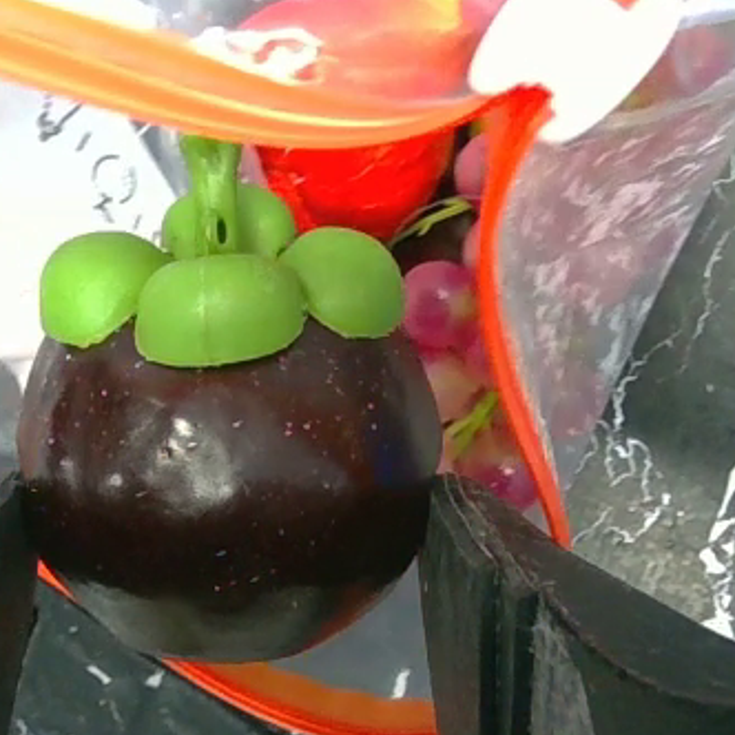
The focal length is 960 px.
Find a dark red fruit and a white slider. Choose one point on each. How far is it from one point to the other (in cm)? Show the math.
Dark red fruit: at (229, 479), depth ~ 11.9 cm
White slider: at (570, 43), depth ~ 12.2 cm
Offset across the image ~ 7.0 cm
Depth offset = 12.2 - 11.9 = 0.3 cm
Total distance = sqrt(offset across the image**2 + depth offset**2) = sqrt(7.0**2 + 0.3**2) = 7.0 cm
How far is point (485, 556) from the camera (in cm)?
11.0
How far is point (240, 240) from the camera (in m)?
0.128
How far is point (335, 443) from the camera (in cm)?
12.1
